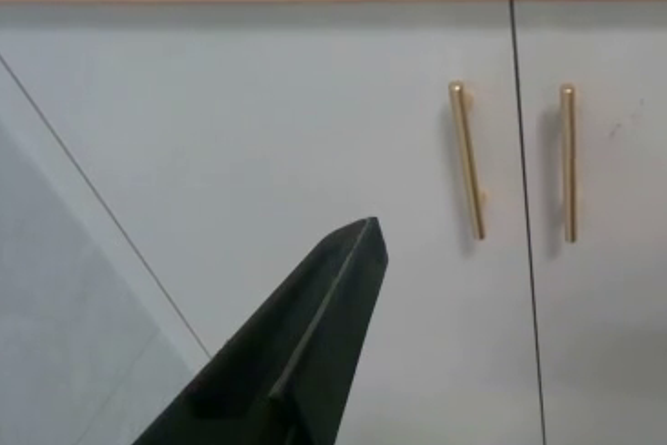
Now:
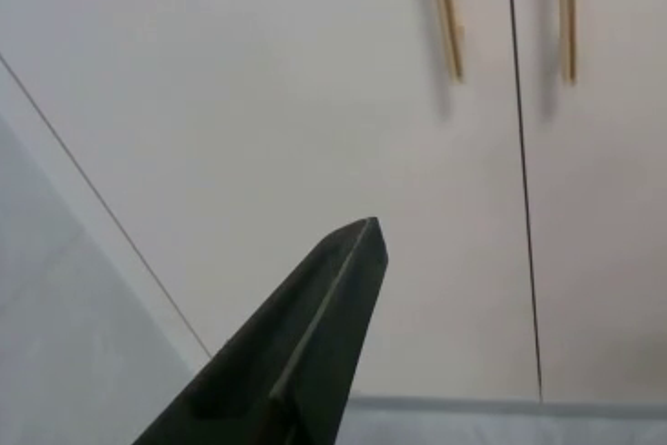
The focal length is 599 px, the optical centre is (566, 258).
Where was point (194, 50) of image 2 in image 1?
[267, 207]
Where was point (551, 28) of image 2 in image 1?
[556, 197]
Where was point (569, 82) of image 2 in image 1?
[570, 240]
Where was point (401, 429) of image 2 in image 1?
out of view
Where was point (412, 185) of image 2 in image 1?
[440, 301]
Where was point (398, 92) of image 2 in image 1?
[431, 238]
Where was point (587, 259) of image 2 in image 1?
[586, 354]
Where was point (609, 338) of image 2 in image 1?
[605, 411]
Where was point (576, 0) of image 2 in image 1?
[576, 180]
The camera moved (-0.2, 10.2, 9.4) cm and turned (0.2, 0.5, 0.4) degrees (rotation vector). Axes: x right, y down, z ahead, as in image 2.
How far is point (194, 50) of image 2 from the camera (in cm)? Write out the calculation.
In image 1: (267, 207)
Lens distortion: small
Corrected for the turn = (267, 207) rotated by (-0.2, -0.5, -0.4) degrees = (260, 211)
Disparity in y = 211 - 50 = 161 px
Pixels from centre = 211 - 258 = -47 px
Depth = (focal length × move down - pixels from centre × move ahead) / disparity = (599 × 10.2 - (-47) × 9.4) / 161 = (6109.8 - (-441.8)) / 161 = 6551.6 / 161 = 40.7 cm
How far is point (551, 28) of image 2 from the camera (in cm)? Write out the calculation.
In image 1: (556, 197)
Lens distortion: small
Corrected for the turn = (556, 197) rotated by (-0.2, -0.5, -0.4) degrees = (550, 199)
Disparity in y = 199 - 28 = 171 px
Pixels from centre = 199 - 258 = -59 px
Depth = (focal length × move down - pixels from centre × move ahead) / disparity = (599 × 10.2 - (-59) × 9.4) / 171 = (6109.8 - (-554.6)) / 171 = 6664.4 / 171 = 39.0 cm
